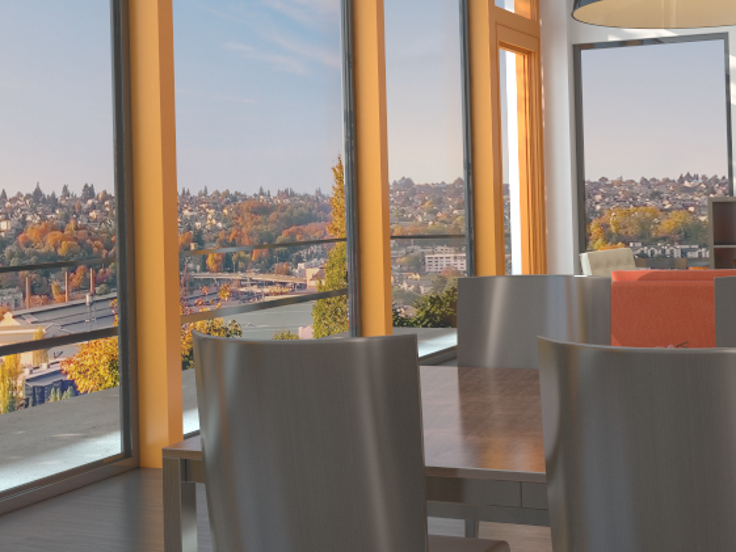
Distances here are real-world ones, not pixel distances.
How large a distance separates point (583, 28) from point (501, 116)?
1.32 m

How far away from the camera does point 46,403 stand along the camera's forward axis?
5.12 meters

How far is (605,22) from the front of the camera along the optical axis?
8.79 ft

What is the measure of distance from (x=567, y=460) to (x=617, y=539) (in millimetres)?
145

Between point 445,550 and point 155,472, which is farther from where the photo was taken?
point 155,472

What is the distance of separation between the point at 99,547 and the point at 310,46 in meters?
3.61

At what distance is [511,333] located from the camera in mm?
3490

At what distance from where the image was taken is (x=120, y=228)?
18.1 feet

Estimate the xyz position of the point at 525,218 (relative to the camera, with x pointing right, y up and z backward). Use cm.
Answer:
(138, 50, -1011)

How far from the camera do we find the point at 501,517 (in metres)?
2.97

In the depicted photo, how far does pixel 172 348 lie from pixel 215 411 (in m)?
3.45

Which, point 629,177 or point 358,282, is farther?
point 629,177

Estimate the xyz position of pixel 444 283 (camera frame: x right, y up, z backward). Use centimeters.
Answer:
(57, -6, -878)

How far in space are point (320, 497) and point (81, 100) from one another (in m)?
3.60

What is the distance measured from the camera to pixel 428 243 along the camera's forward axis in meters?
8.52

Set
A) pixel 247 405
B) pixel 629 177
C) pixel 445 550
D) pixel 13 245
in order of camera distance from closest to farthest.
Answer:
pixel 247 405
pixel 445 550
pixel 13 245
pixel 629 177

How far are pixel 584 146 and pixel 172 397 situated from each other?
5.81 metres

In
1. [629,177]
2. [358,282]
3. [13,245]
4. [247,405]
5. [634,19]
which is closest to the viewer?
[247,405]

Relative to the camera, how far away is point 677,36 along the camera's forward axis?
9.82 m

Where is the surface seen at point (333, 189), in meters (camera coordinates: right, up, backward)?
(-0.21, 0.54, -7.28)

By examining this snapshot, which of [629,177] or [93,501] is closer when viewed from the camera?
[93,501]

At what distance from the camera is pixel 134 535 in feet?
14.6

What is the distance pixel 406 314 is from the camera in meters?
8.19
